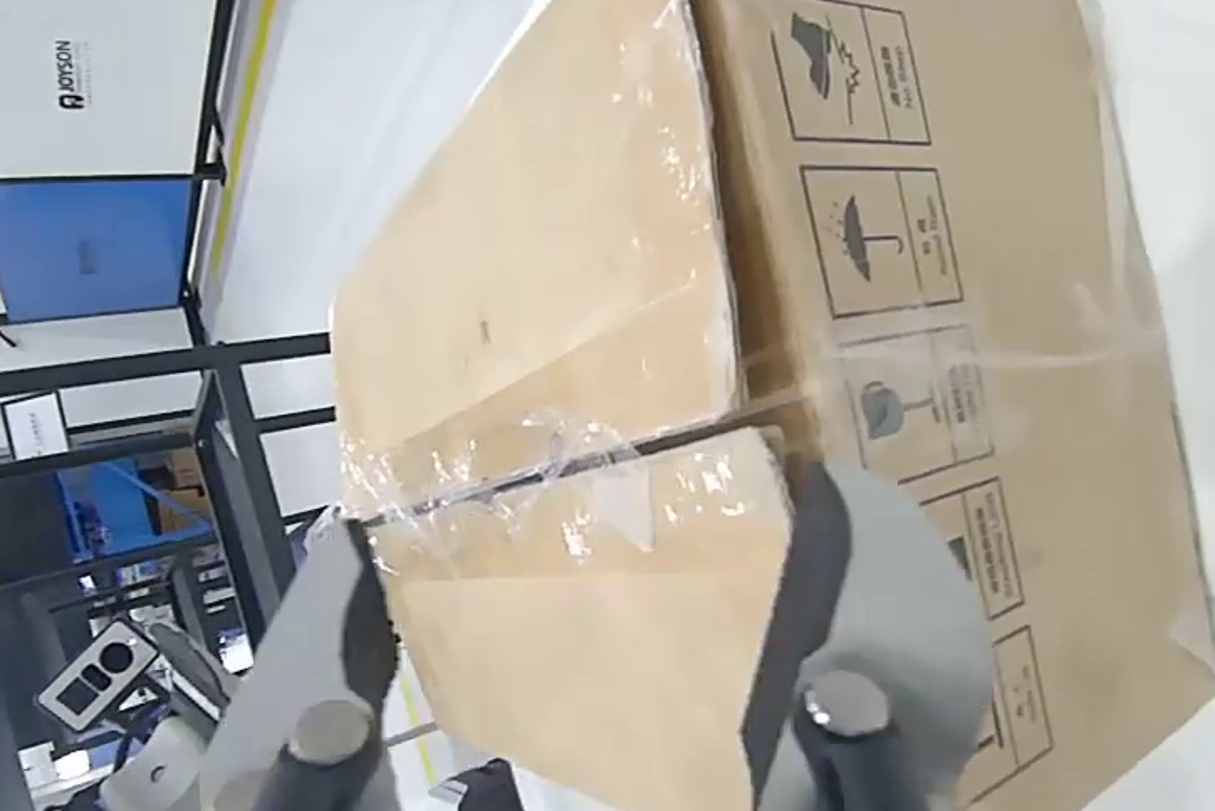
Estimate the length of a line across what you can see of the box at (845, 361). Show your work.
Real span ≈ 35.0 cm
Endpoints: (342, 450), (1157, 307)
Span in pixels = sqrt((1157 - 342)^2 + (450 - 307)^2) = 827 px
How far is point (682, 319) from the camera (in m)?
0.181
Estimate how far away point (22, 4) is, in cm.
246.4
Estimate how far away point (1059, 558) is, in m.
0.215
